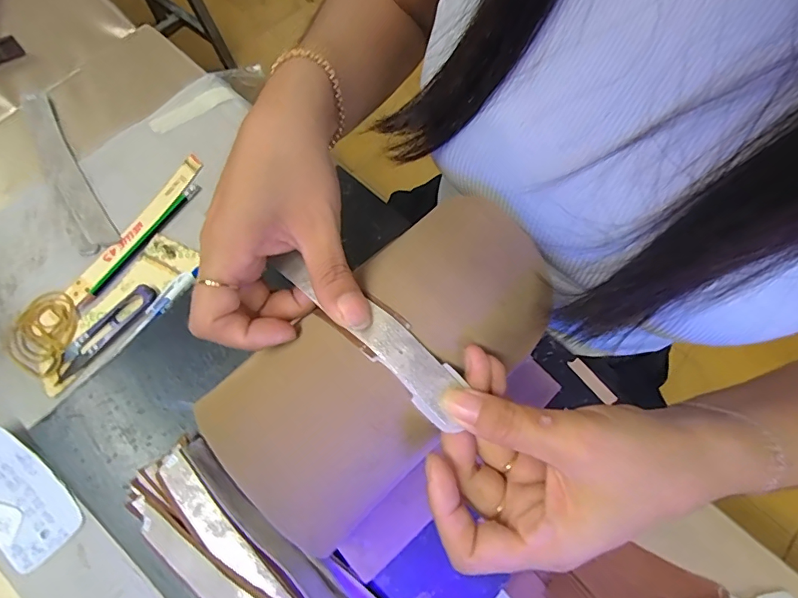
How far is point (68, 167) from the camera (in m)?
0.422
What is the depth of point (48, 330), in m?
0.379
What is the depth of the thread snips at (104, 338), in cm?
37.9
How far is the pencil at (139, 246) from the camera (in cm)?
41.1
